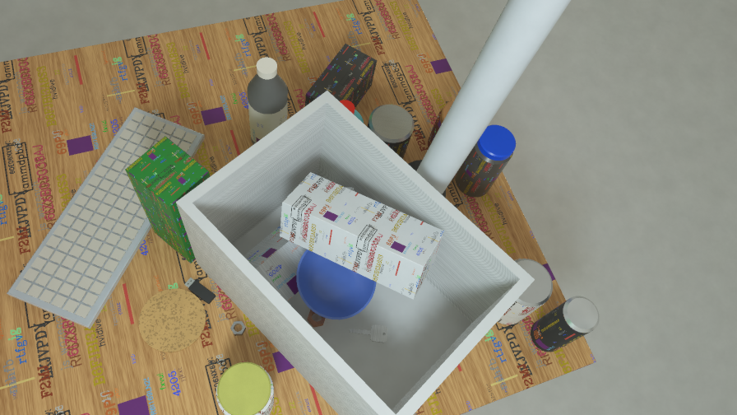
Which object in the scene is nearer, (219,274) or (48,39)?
(219,274)

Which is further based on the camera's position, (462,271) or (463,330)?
(463,330)

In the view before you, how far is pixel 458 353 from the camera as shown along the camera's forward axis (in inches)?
28.39

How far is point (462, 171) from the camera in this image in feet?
3.381

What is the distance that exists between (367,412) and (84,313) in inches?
17.65

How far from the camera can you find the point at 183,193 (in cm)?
77.4

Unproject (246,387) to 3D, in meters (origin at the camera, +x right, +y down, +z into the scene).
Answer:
(-0.155, 0.228, 0.775)

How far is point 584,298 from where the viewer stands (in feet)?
2.846

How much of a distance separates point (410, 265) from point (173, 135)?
1.601 ft

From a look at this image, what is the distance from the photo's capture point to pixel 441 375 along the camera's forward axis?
70.7cm

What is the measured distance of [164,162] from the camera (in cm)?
78.9

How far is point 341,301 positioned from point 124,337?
12.63 inches

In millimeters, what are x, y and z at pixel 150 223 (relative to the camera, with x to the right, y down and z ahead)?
(-342, 25, 957)

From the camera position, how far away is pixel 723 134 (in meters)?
2.096

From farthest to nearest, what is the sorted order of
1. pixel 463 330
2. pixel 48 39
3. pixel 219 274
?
pixel 48 39, pixel 463 330, pixel 219 274

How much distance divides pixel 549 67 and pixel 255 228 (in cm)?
149.1

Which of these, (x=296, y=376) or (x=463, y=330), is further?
(x=463, y=330)

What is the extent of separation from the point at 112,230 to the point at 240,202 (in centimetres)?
22.7

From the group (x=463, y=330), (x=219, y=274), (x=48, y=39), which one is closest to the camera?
(x=219, y=274)

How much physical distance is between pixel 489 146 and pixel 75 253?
650 mm

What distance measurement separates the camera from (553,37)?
2.186 metres

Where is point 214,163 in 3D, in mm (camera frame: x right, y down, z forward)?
(-260, -74, 1031)

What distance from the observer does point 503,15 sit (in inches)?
23.55
